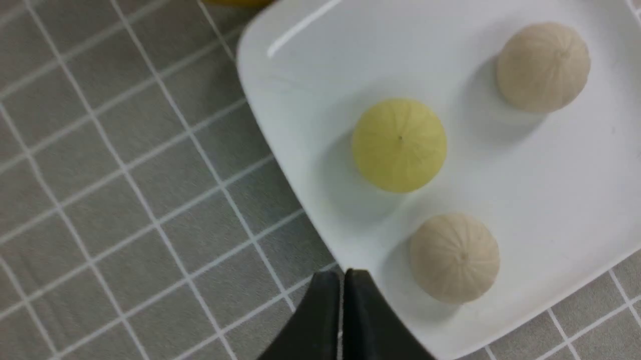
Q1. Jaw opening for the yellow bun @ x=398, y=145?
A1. 54 millimetres

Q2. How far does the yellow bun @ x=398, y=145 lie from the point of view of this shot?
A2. 252 millimetres

